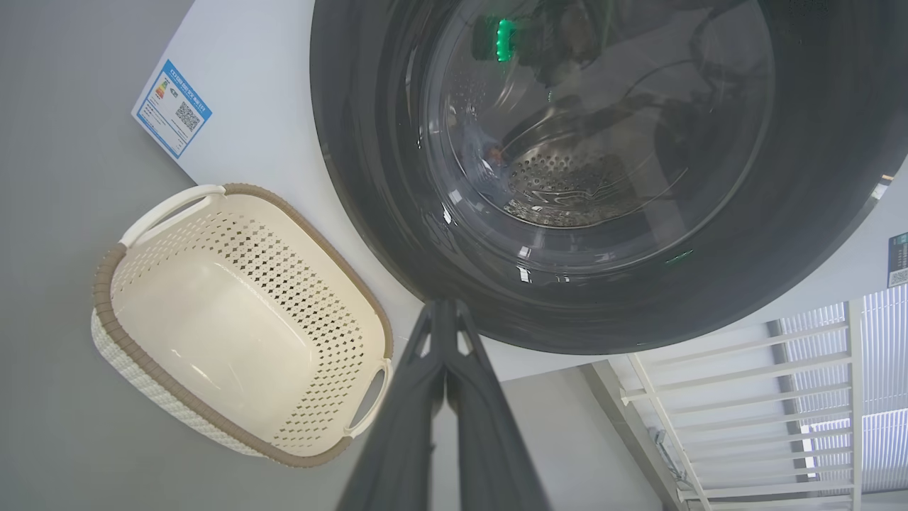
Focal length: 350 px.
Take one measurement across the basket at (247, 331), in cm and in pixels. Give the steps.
Physical size ≈ 29.6 cm
Edges: (136, 222), (355, 436)
Apparent size = √((355 − 136)² + (436 − 222)²) = 306 px
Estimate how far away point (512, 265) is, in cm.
39.3
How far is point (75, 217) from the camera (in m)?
0.34
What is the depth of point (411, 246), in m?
0.37
